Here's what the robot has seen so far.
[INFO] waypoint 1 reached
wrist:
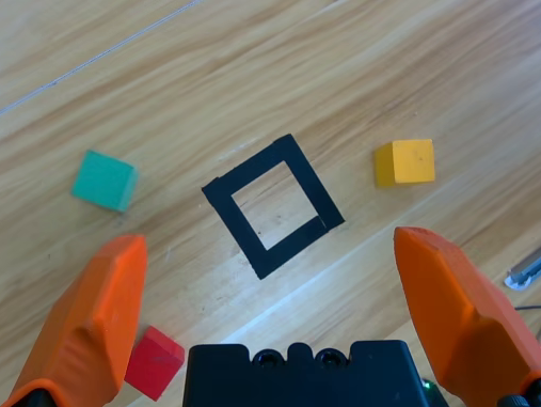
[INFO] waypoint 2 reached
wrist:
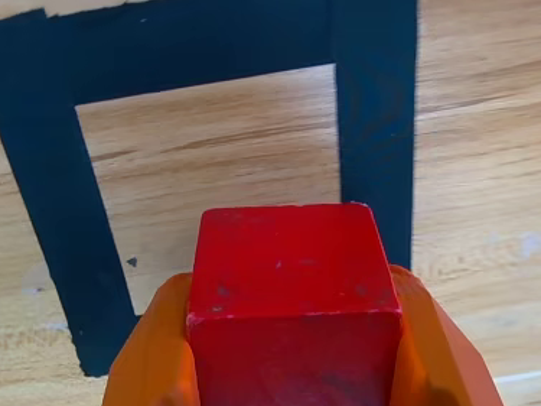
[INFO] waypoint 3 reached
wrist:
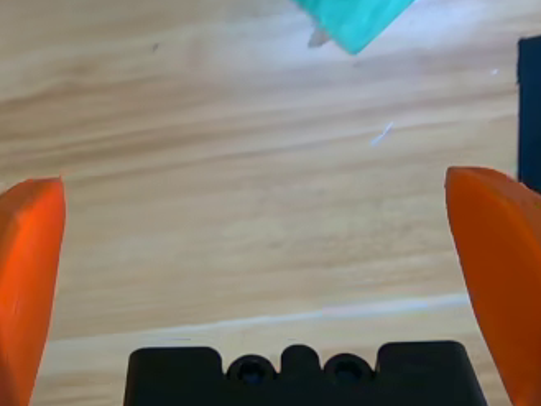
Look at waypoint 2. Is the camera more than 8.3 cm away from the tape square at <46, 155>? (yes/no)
Yes.
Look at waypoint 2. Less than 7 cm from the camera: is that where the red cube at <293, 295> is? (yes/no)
No.
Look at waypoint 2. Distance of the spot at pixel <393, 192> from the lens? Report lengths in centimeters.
Depth: 15.4 cm.
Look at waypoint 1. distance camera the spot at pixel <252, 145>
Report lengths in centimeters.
40.5 cm from the camera.
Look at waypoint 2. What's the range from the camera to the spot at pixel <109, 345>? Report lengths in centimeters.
It's roughly 16.6 cm from the lens.
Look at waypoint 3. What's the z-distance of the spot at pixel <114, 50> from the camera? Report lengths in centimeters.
I'd say 26.3 cm.
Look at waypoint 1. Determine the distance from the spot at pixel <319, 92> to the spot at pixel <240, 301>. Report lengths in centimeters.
Around 21.8 cm.
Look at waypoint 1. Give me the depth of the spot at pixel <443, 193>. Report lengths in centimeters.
Maybe 44.0 cm.
